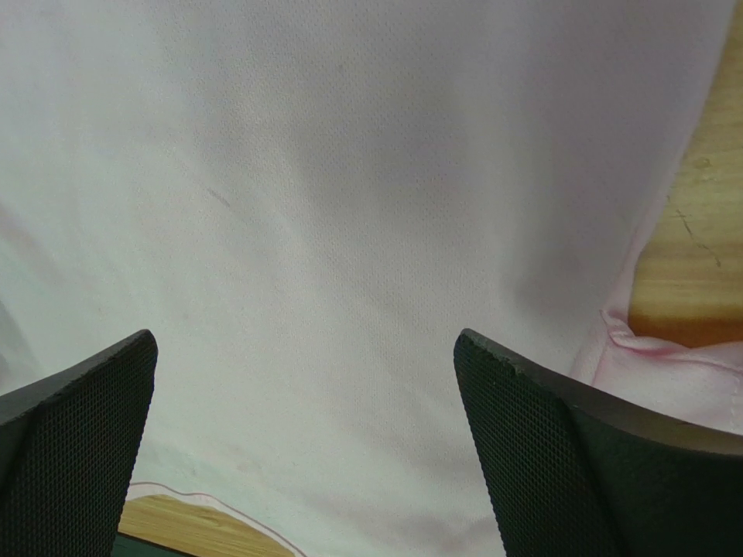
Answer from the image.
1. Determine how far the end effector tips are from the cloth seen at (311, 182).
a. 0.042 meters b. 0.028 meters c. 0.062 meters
c. 0.062 meters
